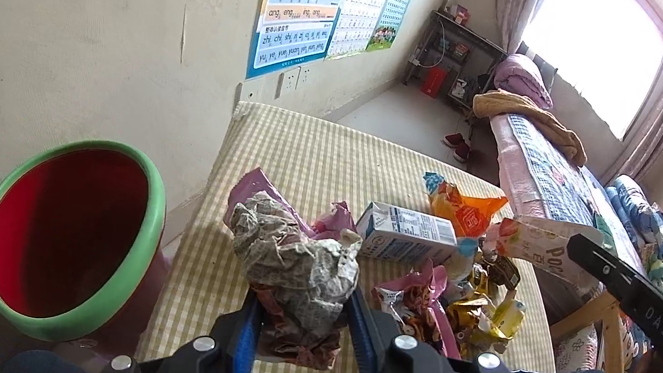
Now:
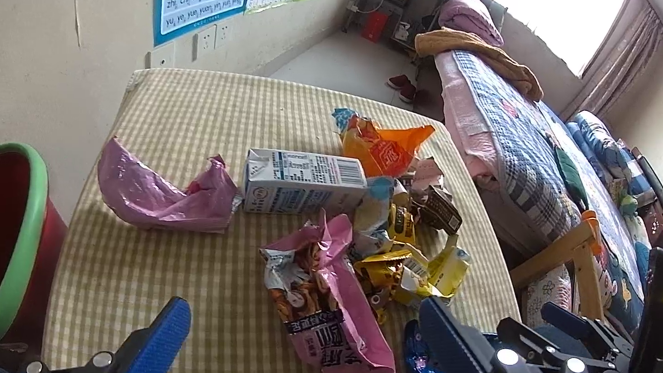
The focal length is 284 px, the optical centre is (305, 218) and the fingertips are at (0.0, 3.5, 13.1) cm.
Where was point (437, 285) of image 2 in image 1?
[500, 329]
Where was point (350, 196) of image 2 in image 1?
[443, 251]
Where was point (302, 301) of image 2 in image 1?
[413, 331]
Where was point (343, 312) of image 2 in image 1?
[442, 342]
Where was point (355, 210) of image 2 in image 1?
[444, 262]
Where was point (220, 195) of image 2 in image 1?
[343, 237]
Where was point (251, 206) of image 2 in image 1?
[365, 250]
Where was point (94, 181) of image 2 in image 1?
[214, 202]
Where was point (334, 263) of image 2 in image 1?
[434, 304]
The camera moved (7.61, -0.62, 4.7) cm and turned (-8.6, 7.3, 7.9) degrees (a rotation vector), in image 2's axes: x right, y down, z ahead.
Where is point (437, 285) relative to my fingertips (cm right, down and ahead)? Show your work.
In image 1: (500, 329)
Lens distortion: too large to triangulate
Depth ≈ 25.6 cm
Right of the camera ≈ 13.2 cm
Down from the camera ≈ 6.7 cm
Offset = (right, down, depth) − fingertips = (13.2, 6.7, 25.6) − (0.0, 3.5, 13.1) = (13.2, 3.2, 12.5) cm
Is that point where the fingertips would close? no
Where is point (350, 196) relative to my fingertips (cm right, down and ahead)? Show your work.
In image 1: (443, 251)
Lens distortion: too large to triangulate
Depth ≈ 26.5 cm
Right of the camera = (x − centre x) × depth ÷ focal length = (350 − 305) × 26.5 ÷ 284 = 4.2 cm
Down from the camera = (y − centre y) × depth ÷ focal length = (196 − 218) × 26.5 ÷ 284 = -2.1 cm
Offset = (right, down, depth) − fingertips = (4.2, -2.1, 26.5) − (0.0, 3.5, 13.1) = (4.2, -5.6, 13.4) cm
Is that point where the fingertips would close? no
